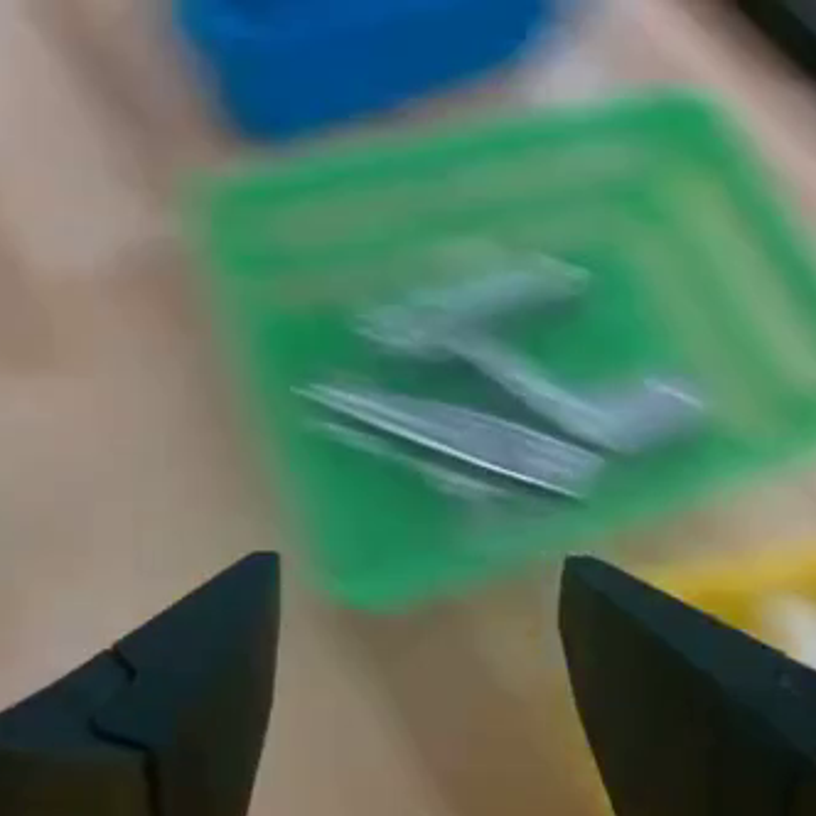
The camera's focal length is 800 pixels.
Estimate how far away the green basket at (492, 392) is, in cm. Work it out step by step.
Actual span ≈ 15.3 cm
Edge pixels: (258, 407), (794, 226)
Span in pixels = √((794 − 258)² + (407 − 226)²) = 566 px
Depth = focal length × actual span / span in pixels = 800 × 15.3 / 566 = 21.6 cm
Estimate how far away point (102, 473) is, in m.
0.222
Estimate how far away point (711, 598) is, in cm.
18.0
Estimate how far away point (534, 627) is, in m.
0.218
